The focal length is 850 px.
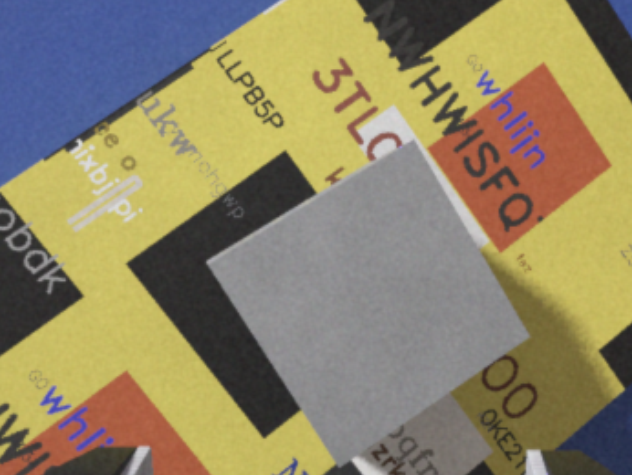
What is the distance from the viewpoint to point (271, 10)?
0.801 feet

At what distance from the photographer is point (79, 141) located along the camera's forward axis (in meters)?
0.236

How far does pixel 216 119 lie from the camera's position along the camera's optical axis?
0.789ft

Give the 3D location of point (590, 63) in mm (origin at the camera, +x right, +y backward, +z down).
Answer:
(85, -256, -54)

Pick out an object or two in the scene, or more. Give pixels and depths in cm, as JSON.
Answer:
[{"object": "block", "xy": [369, 300], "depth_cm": 19.1}, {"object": "book", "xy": [256, 130], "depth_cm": 24.2}]

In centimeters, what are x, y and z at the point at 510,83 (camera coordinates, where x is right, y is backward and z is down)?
(5.9, -25.2, -4.7)

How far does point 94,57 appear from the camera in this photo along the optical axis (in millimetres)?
246

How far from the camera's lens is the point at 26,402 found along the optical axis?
0.233 meters

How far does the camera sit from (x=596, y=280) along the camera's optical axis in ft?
0.837

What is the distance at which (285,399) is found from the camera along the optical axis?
242 mm

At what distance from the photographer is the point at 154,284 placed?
238mm
